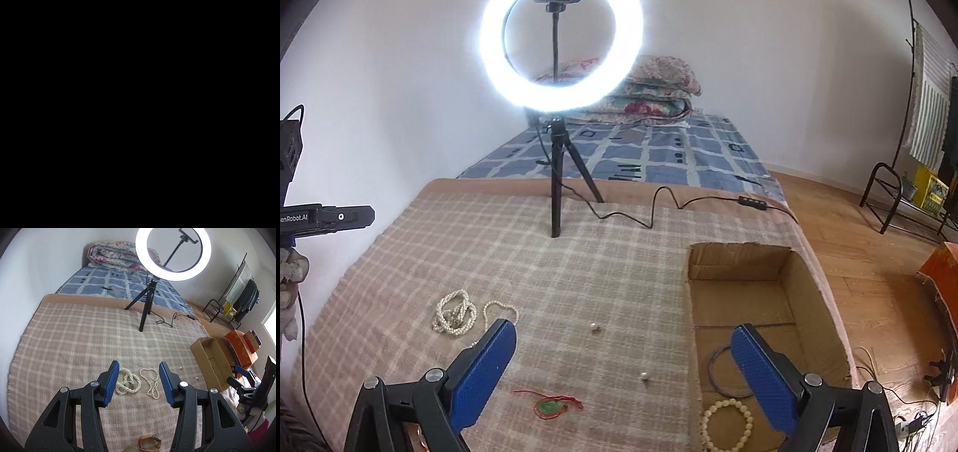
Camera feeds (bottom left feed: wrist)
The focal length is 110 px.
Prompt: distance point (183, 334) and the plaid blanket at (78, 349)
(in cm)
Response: Around 47.3 cm.

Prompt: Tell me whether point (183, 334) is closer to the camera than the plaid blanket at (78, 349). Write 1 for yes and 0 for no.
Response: 0

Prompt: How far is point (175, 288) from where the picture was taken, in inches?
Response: The camera is 66.1 in from point (175, 288).

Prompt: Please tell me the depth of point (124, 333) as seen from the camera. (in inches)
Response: I'd estimate 15.3 in.

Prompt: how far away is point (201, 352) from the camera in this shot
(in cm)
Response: That's 38.1 cm.

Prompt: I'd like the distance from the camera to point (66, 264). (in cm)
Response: That's 46.5 cm.

